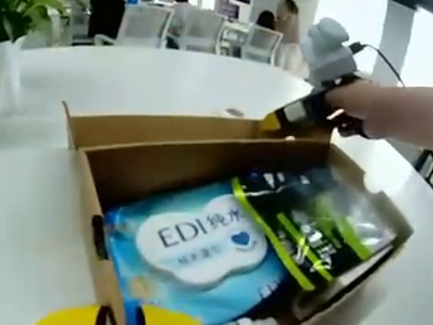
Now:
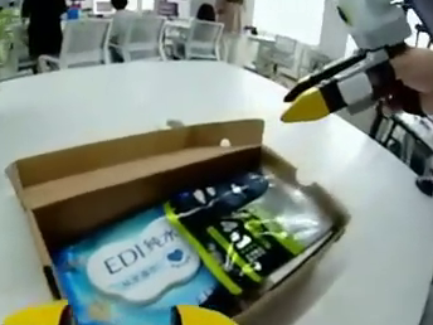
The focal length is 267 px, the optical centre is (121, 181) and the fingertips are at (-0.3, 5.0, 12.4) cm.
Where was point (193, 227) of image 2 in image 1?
[262, 210]
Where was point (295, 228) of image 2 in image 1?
[363, 232]
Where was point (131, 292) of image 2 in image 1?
[187, 272]
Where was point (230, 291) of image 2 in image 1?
[302, 287]
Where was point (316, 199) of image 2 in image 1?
[381, 209]
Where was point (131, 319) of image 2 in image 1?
[181, 304]
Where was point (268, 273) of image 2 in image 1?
[339, 274]
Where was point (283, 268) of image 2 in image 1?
[352, 272]
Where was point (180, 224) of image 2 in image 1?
[248, 204]
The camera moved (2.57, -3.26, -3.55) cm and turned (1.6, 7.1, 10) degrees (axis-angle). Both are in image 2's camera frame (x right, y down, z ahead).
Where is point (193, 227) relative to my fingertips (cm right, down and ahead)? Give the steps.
In image 1: (262, 210)
Lens distortion: too large to triangulate
Depth ≈ 24.5 cm
Right of the camera ≈ 6.8 cm
Down from the camera ≈ 4.4 cm
Offset = (right, down, depth) - fingertips = (6.8, 4.4, 24.5) - (-0.3, 5.0, 12.4) = (7.1, -0.6, 12.1) cm
If I closed now, would that point be between the fingertips? no
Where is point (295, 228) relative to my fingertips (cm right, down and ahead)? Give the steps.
In image 1: (363, 232)
Lens distortion: too large to triangulate
Depth ≈ 22.4 cm
Right of the camera ≈ 17.4 cm
Down from the camera ≈ 4.7 cm
Offset = (right, down, depth) - fingertips = (17.4, 4.7, 22.4) - (-0.3, 5.0, 12.4) = (17.7, -0.3, 10.0) cm
If I closed now, would that point be between the fingertips? no
